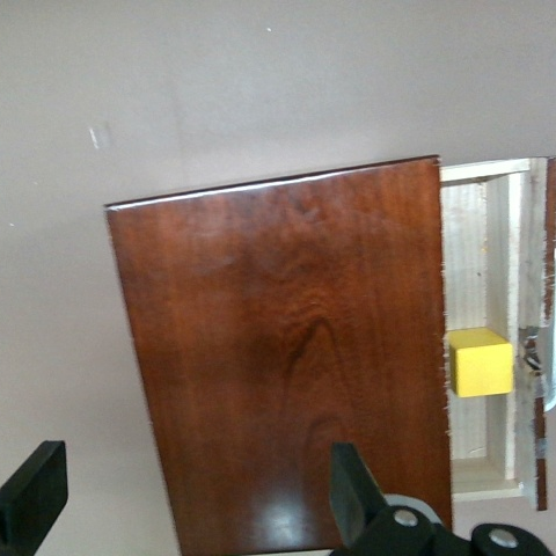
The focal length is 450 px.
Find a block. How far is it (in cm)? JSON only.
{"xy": [478, 361], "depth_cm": 40.5}
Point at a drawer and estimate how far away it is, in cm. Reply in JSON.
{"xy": [489, 231], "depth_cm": 41.5}
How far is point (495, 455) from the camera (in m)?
0.458
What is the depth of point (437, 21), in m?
0.485
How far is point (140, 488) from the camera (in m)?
0.662
